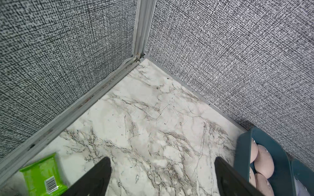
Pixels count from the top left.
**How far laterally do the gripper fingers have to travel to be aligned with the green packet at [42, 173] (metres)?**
left: 0.225 metres

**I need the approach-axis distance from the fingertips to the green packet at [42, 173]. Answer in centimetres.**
6.6 centimetres

